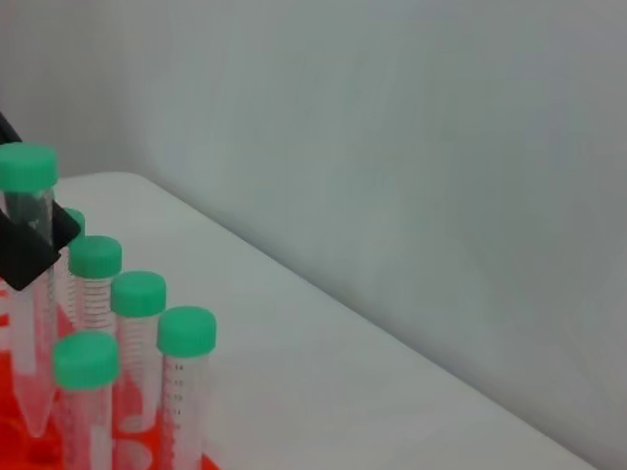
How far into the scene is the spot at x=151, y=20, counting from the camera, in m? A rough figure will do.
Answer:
Approximately 0.70 m.
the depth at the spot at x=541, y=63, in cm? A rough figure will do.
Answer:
Looks like 41 cm.
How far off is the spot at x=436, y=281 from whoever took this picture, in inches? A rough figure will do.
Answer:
Close to 19 in.
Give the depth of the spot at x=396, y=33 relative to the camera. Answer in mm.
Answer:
The spot at x=396, y=33 sits about 482 mm away.
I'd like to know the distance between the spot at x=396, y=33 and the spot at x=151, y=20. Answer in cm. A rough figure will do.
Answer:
~29 cm
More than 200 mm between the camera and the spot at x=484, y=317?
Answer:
yes
